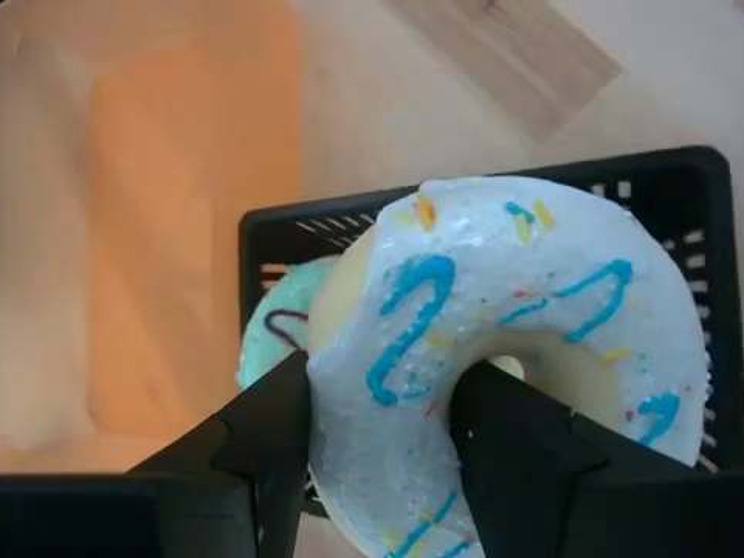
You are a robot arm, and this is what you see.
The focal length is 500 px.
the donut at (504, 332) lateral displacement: 2.0cm to the right
